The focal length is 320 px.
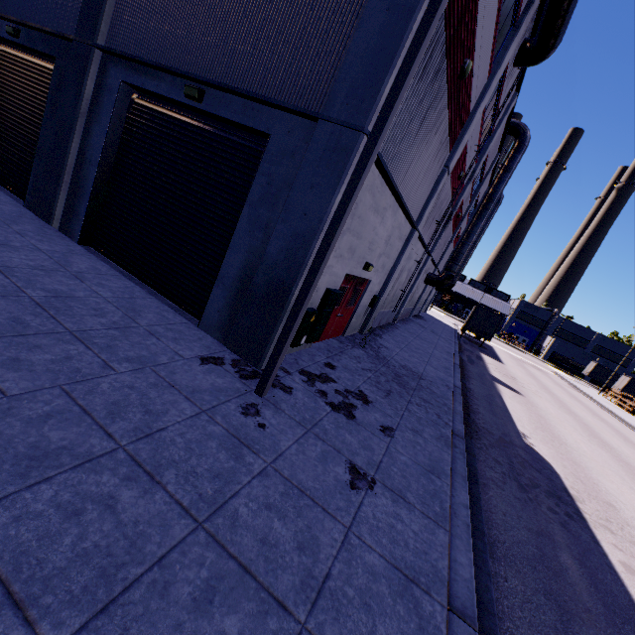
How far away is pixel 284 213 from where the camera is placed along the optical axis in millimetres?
6188

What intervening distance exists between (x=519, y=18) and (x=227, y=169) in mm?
12201

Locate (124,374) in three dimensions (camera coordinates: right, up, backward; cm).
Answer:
(-282, -83, -464)

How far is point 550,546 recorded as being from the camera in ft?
19.1

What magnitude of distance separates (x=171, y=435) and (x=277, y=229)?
4071 millimetres

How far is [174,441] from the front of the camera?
391cm

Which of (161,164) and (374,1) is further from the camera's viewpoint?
(161,164)

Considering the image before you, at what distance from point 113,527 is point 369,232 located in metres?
8.08

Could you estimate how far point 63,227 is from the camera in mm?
9344

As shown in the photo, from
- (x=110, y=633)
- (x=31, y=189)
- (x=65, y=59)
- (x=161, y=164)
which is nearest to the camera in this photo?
(x=110, y=633)

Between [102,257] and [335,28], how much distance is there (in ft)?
26.4

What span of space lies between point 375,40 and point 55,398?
23.4 feet

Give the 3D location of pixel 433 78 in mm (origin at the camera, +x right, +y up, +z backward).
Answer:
(2695, 5563, -7402)

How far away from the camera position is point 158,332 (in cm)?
620

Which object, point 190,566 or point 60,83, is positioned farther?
point 60,83

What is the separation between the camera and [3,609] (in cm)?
204

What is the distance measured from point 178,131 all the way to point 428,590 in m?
9.97

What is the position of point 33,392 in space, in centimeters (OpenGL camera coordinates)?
(-328, -86, -366)

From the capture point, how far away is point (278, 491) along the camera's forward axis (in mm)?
3887

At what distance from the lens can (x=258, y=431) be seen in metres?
4.78

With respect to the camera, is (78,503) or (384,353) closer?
(78,503)

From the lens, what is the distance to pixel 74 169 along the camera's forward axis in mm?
9008

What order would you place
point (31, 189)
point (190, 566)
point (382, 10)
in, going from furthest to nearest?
point (31, 189)
point (382, 10)
point (190, 566)
